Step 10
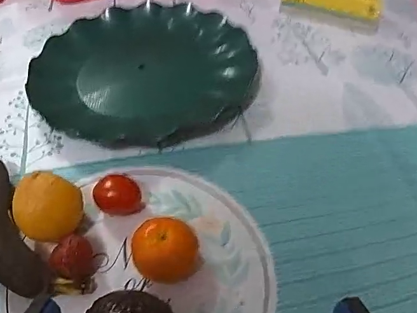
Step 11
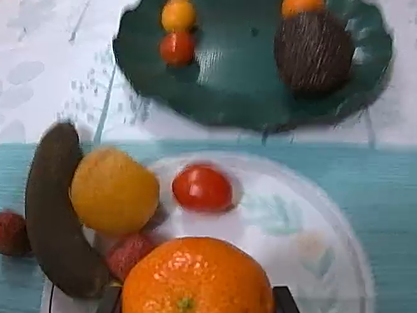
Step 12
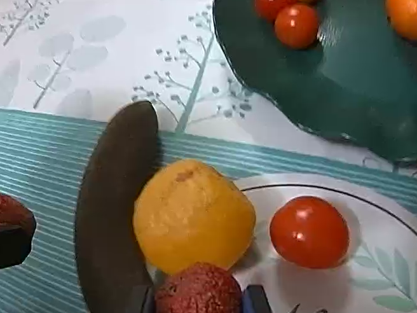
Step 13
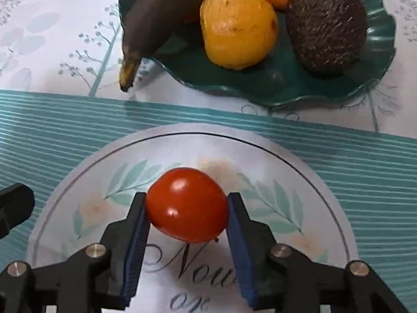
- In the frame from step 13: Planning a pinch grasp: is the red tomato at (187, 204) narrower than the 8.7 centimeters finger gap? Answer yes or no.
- yes
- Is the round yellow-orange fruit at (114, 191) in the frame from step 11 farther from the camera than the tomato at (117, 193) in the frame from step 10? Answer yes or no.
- no
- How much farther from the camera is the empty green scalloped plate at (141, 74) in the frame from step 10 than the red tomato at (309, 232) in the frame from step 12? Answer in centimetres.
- 22.9 centimeters
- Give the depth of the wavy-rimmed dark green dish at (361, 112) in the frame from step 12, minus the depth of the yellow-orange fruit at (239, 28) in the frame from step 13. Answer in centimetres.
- 5.8 centimeters
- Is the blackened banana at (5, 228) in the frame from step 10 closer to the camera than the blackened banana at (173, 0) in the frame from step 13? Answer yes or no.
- no
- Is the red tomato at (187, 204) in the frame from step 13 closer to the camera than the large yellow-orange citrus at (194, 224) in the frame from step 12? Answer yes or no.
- yes
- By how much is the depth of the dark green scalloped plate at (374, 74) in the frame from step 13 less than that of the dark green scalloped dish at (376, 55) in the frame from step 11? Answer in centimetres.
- 13.0 centimeters
